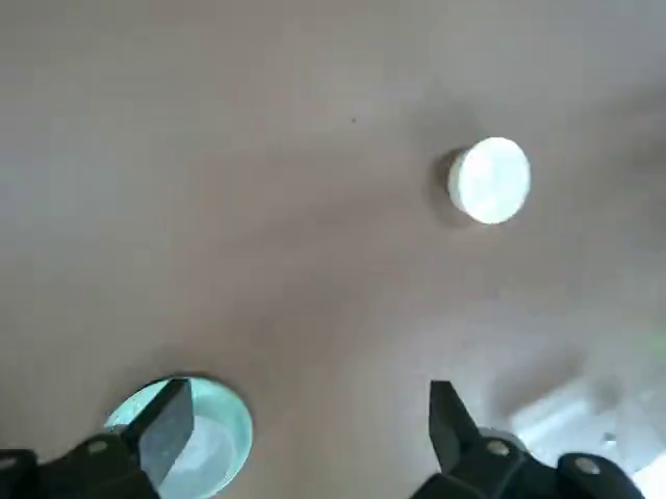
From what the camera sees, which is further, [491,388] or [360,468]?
[491,388]

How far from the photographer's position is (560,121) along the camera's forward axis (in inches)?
25.08

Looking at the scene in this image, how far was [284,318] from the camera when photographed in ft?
1.795

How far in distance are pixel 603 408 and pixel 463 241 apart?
51.4cm

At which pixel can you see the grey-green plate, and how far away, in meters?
(209, 442), 0.530 meters

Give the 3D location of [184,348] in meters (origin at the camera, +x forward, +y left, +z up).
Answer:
(0.511, 0.190, -0.119)

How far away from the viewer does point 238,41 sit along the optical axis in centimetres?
46.5

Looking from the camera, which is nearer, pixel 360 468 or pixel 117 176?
pixel 117 176

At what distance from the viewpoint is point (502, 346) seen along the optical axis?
2.250 ft

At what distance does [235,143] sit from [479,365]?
0.519 meters

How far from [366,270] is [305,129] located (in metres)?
0.209

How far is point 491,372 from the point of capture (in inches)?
27.12

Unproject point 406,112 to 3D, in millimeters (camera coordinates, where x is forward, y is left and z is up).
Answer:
(549, -97, 194)

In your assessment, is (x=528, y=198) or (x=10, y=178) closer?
(x=10, y=178)

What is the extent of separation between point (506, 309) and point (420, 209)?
9.55 inches

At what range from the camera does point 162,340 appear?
50.0cm

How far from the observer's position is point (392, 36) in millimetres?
523

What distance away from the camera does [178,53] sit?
1.468ft
